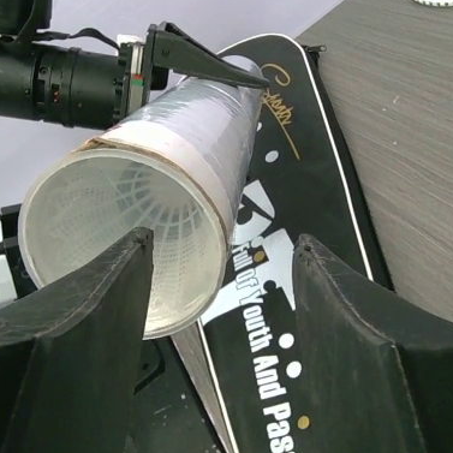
gripper pushed 6cm where it points... still short of the shuttlecock at 143,192?

No

Is the gripper lined up with the shuttlecock at 143,192 to within 5cm?

Yes

